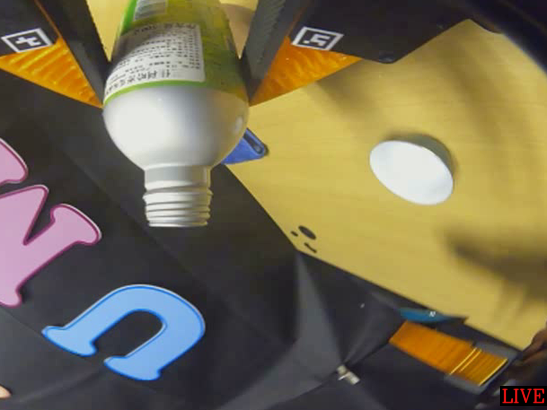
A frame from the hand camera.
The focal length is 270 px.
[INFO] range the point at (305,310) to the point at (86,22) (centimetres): 77.6
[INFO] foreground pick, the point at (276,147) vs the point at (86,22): point at (86,22)
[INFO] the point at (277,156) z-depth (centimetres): 42.9
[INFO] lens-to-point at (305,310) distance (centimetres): 69.8
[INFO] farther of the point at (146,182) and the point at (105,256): point at (105,256)
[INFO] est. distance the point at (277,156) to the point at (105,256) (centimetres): 36.8
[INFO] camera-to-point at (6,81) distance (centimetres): 28.4
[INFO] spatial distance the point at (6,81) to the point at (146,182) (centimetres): 57.0
